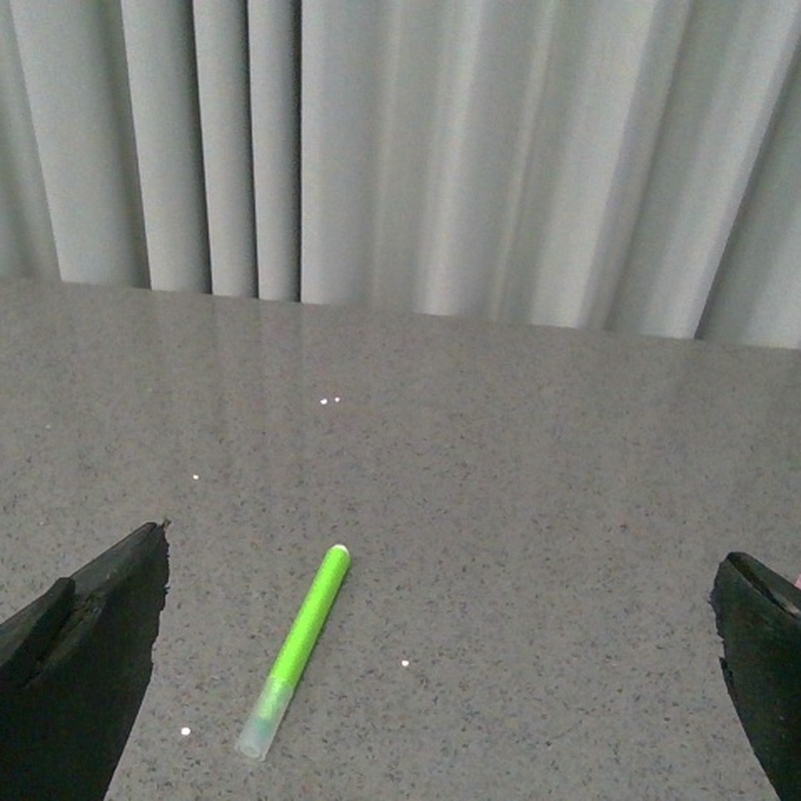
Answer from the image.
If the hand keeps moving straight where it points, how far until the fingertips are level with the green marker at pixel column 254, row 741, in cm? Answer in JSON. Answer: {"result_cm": 11.5}
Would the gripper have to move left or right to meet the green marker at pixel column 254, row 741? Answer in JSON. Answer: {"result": "left"}
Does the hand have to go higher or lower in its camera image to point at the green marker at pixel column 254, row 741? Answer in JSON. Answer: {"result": "down"}
